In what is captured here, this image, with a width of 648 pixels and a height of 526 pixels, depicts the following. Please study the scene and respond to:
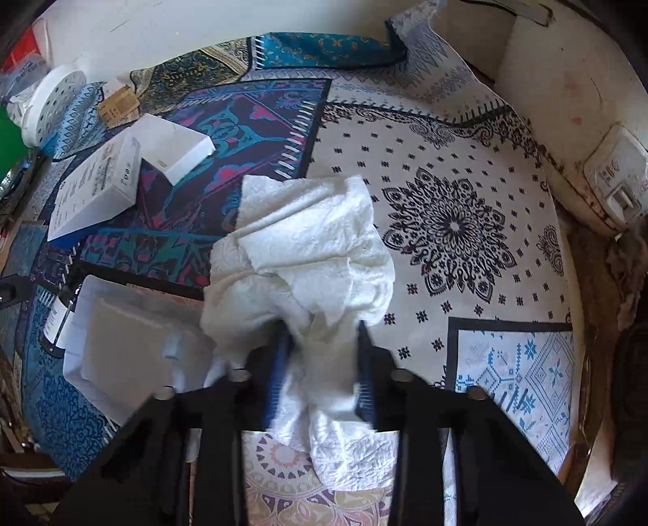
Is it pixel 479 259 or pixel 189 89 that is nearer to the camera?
pixel 479 259

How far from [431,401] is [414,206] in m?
0.126

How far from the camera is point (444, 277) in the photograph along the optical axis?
133 mm

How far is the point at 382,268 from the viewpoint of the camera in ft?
0.418

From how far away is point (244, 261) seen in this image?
0.122 meters

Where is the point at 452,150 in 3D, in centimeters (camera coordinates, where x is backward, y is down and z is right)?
(-18.1, -10.5, 12.1)

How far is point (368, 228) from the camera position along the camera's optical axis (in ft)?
0.452

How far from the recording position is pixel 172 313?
10.9cm

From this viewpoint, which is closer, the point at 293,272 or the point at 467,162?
the point at 293,272

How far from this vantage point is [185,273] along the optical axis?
13.9cm

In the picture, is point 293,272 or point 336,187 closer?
point 293,272

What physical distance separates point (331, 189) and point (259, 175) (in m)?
0.052

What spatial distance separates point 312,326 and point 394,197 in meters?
0.102

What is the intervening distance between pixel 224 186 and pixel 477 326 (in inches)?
7.53

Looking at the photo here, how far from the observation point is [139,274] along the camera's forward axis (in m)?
0.140

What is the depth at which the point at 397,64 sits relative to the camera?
21.9cm

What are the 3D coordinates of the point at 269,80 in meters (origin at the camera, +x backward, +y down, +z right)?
(-0.242, -0.233, -0.058)

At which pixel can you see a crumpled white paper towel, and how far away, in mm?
(307, 259), 124 mm

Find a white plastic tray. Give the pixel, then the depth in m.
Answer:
(121,344), 0.098 m
